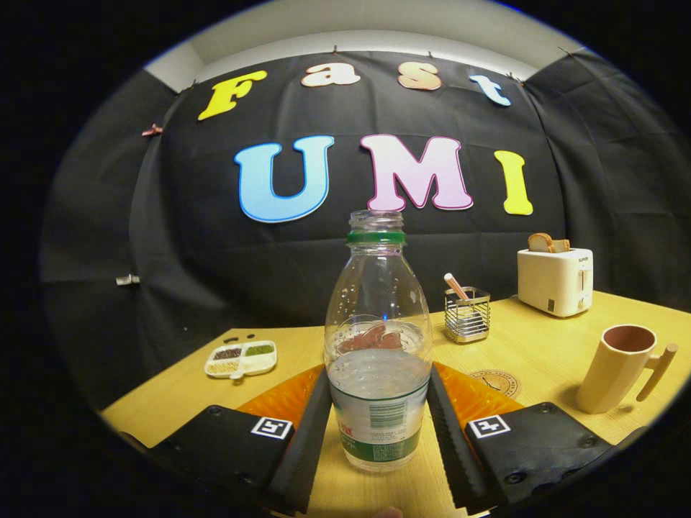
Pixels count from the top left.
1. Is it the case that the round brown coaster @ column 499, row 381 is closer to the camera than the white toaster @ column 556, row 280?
Yes.
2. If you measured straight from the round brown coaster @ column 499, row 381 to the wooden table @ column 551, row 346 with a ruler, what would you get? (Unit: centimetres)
About 16.2 cm.
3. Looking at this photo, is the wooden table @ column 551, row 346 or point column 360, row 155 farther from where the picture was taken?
Point column 360, row 155.
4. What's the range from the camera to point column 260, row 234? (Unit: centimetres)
About 65.7 cm.
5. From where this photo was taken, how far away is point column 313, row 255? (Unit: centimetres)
About 65.4 cm.
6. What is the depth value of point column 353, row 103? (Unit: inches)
About 26.7 in.
